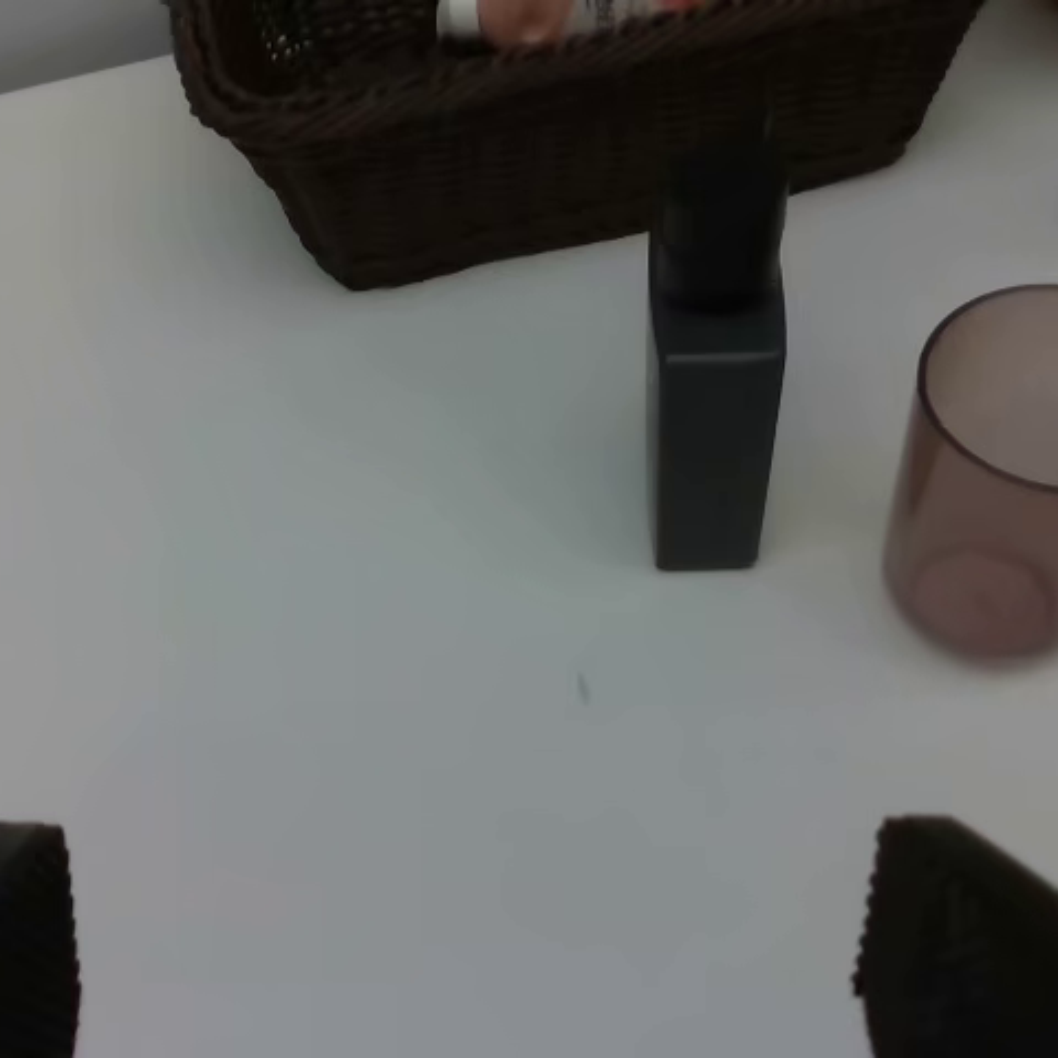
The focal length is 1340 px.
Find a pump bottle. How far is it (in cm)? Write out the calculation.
Location: (715, 397)
Edges: (653, 340), (785, 340)
Size in pixels = 785 - 653 = 132 px
Actual size ≈ 3.4 cm
Depth = focal length * actual size / size in pixels = 1340 * 3.4 / 132 = 34.5 cm
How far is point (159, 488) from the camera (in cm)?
48.1
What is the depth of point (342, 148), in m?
0.449
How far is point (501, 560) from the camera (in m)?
0.445
